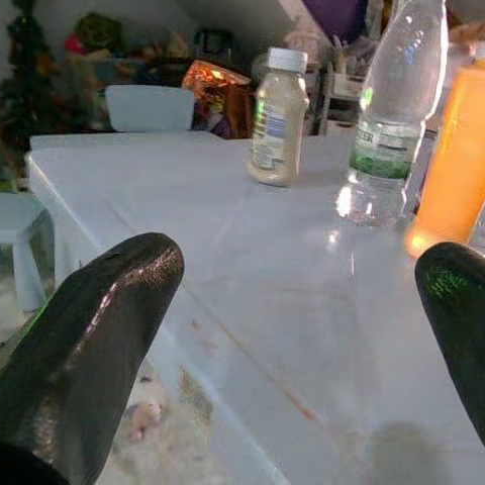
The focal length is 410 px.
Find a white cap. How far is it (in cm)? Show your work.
Pixel: (286, 60)
Edges: (267, 56), (306, 63)
Size in pixels = sqrt((306 - 267)**2 + (63 - 56)**2) = 40 px
True size ~ 3.8 cm
Distance from the camera = focal length * true size / size in pixels = 410 * 3.8 / 40 = 39.0 cm
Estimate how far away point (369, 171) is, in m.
0.35
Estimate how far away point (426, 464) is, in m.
0.16
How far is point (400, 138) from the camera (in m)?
0.34
